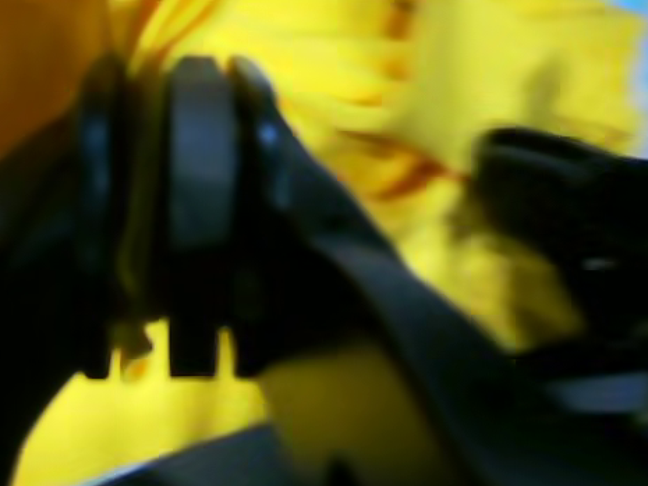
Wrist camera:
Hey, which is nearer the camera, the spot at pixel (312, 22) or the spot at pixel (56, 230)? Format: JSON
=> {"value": "spot at pixel (56, 230)"}
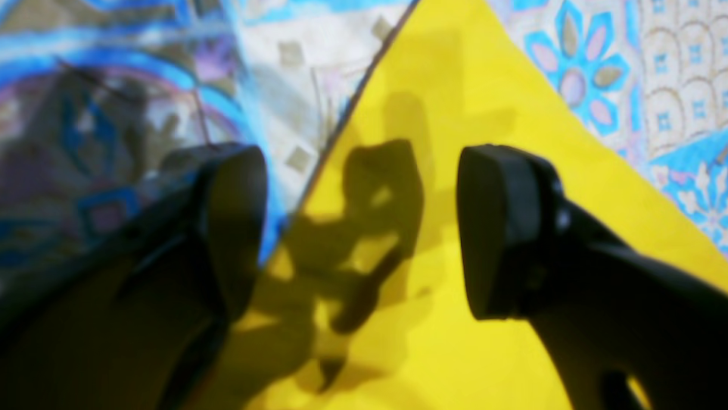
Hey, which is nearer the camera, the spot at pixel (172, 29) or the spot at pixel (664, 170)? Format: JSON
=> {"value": "spot at pixel (172, 29)"}
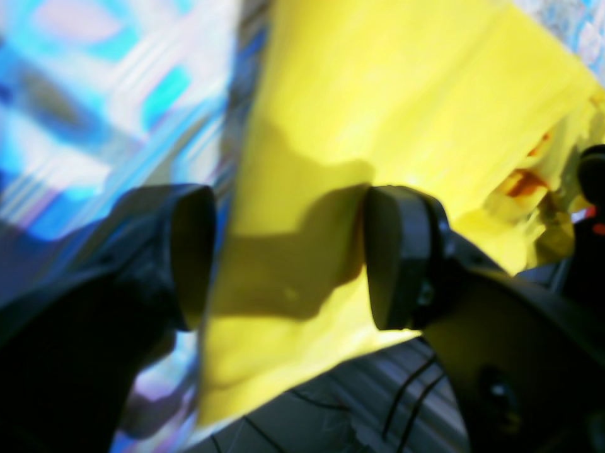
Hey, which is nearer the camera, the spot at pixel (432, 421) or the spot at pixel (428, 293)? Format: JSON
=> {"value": "spot at pixel (428, 293)"}
